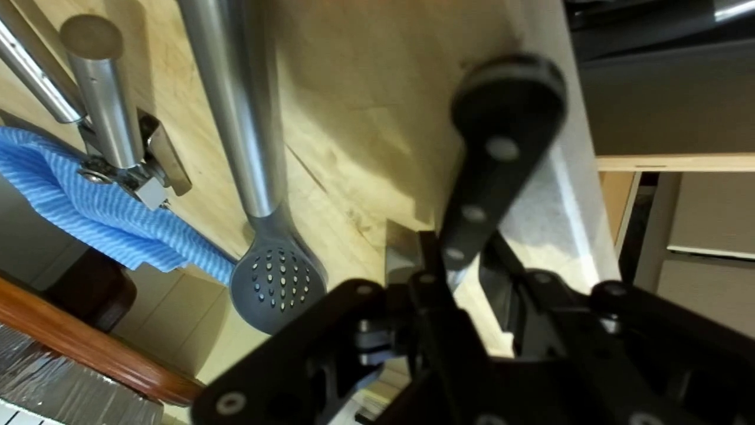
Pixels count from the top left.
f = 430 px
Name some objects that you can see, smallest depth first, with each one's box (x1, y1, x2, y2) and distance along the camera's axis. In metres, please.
gray slotted spoon: [178, 0, 326, 334], 0.308 m
blue striped towel: [0, 127, 233, 284], 0.399 m
wooden chair: [0, 251, 203, 406], 0.486 m

